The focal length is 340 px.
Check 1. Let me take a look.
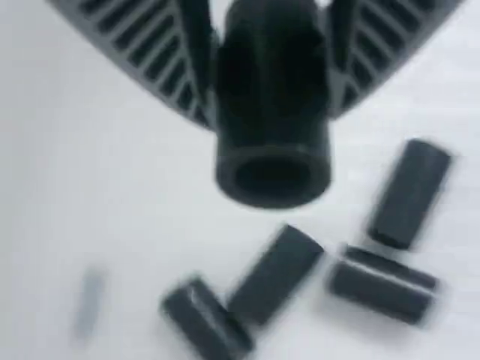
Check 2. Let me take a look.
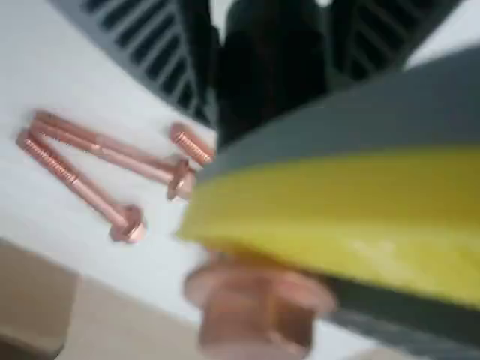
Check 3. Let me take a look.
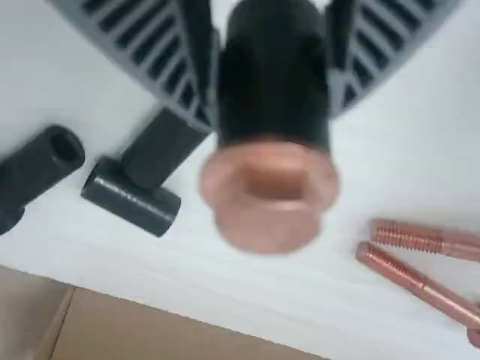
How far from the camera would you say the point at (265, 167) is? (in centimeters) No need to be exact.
Roughly 10 centimetres.

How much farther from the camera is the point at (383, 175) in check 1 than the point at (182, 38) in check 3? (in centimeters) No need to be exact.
14 centimetres.

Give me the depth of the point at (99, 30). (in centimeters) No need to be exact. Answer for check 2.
Roughly 6 centimetres.

